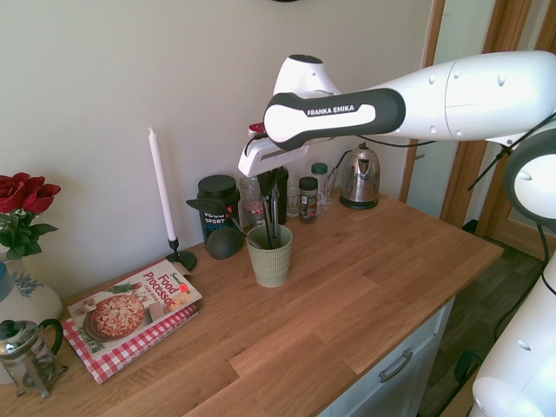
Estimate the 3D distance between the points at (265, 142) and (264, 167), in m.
0.060
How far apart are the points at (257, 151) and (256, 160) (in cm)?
2.3
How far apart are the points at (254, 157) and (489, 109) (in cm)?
43.9
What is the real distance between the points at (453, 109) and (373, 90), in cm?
11.0
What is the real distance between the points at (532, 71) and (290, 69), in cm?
39.2
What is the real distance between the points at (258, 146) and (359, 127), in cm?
27.2
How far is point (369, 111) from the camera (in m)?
0.490
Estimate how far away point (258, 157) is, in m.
0.737
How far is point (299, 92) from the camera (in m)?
0.667
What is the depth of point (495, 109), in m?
0.405
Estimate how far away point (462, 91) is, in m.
0.423
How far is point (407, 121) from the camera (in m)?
0.479
